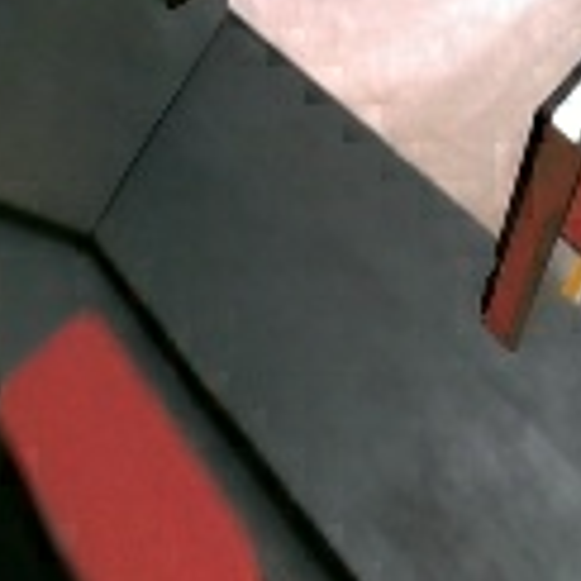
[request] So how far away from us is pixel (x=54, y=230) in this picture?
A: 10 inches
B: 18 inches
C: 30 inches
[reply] B: 18 inches
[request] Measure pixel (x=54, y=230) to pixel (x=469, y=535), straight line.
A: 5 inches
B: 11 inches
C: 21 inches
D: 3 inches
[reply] B: 11 inches
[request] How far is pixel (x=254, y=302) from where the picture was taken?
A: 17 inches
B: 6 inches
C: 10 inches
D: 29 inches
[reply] A: 17 inches
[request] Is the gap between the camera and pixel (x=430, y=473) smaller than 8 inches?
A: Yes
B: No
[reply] B: No
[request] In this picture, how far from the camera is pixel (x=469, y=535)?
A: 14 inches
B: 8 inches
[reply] A: 14 inches
